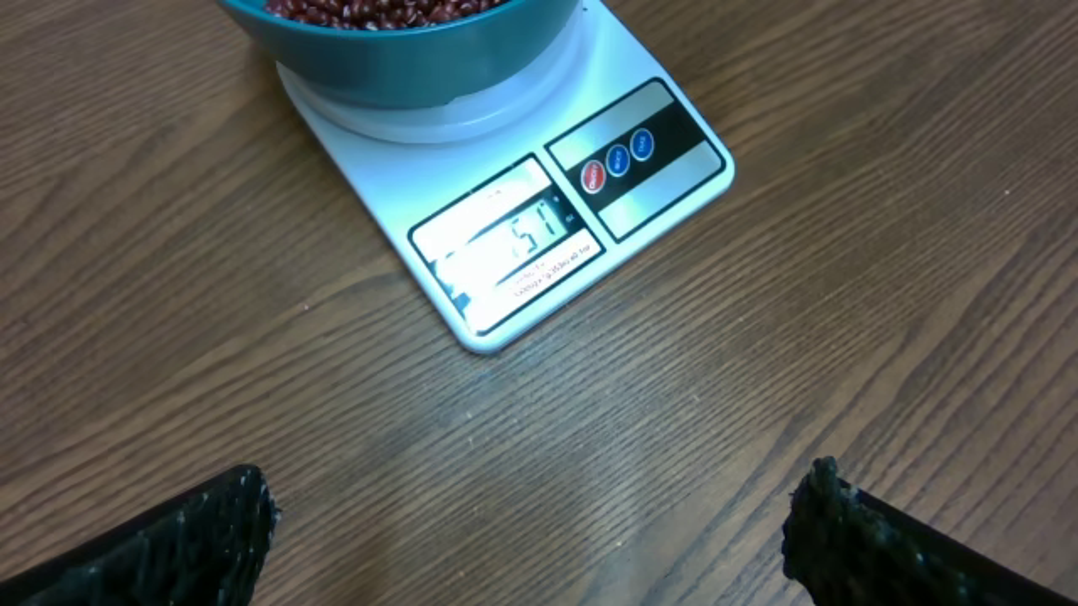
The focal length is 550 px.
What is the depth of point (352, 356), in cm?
23.8
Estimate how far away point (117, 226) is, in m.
0.25
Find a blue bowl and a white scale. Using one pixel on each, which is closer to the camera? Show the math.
Blue bowl: at (406, 68), depth ≈ 18.3 cm
White scale: at (522, 184), depth ≈ 24.2 cm
Compare the depths: 18.3 < 24.2
Closer: blue bowl
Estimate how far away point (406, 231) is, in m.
0.23
